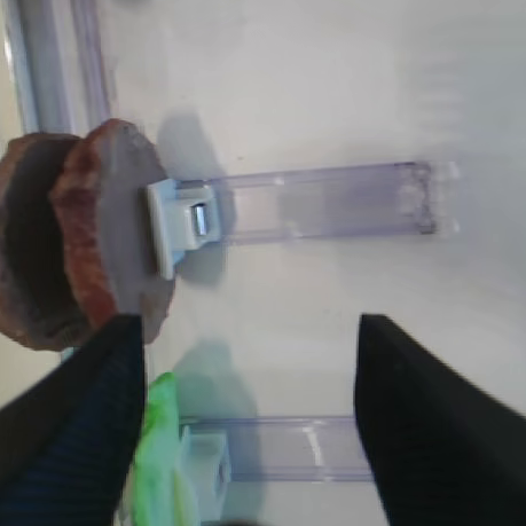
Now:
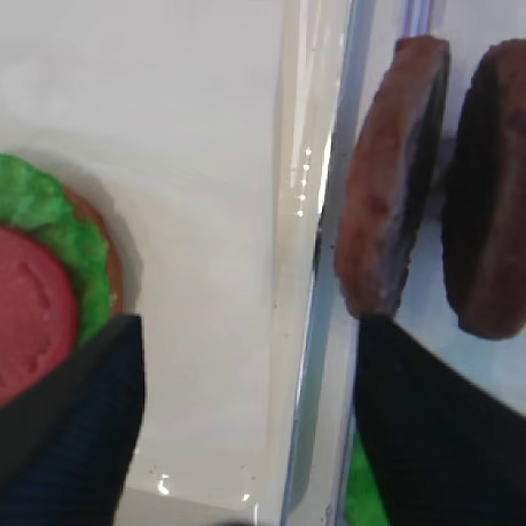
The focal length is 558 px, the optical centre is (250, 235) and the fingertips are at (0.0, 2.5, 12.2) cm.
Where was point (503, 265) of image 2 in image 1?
[83, 298]
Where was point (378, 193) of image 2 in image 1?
out of view
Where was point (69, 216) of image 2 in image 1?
out of view
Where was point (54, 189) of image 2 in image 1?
out of view
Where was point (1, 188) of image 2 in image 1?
out of view
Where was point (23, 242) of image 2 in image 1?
out of view
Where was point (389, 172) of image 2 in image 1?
out of view
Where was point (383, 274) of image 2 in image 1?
[13, 319]
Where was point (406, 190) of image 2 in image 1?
[4, 258]
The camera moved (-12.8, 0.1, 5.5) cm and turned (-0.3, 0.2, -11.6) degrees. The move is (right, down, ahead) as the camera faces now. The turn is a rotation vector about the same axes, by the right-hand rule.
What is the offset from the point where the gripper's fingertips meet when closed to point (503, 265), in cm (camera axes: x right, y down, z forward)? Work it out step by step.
Match in image 1: (83, 298)
Lens distortion: small
Without the rotation = (83, 298) rotated by (0.3, -0.2, 11.6) degrees = (72, 260)
Disparity in x = 72 - 503 = -431 px
Pixels from centre = 72 - 250 = -178 px
Depth = (focal length * move right - pixels from centre * move ahead) / disparity = (558 * (-12.8) - (-178) * 5.5) / (-431) = (-7142.4 - (-979)) / (-431) = -6163.4 / (-431) = 14.3 cm
Right of the camera = (x - centre x) * depth / focal length = (503 - 250) * 14.3 / 558 = 6.5 cm
Down from the camera = (y - centre y) * depth / focal length = (265 - 235) * 14.3 / 558 = 0.8 cm
From the fingertips = (right, down, depth) - fingertips = (6.5, 0.8, 14.3) - (0.0, 2.5, 12.2) = (6.5, -1.7, 2.1) cm
Between the fingers? no
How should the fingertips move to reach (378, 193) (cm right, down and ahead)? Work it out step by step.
Match in image 1: out of view, so can't triangulate
Estimated depth ~ 14.4 cm
Right of the camera = (x - centre x) * depth / focal length = (378 - 250) * 14.4 / 558 = 3.3 cm
Down from the camera = (y - centre y) * depth / focal length = (193 - 235) * 14.4 / 558 = -1.1 cm
From the fingertips = (right, down, depth) - fingertips = (3.3, -1.1, 14.4) - (0.0, 2.5, 12.2) = (3.3, -3.6, 2.2) cm
Between the fingers? no
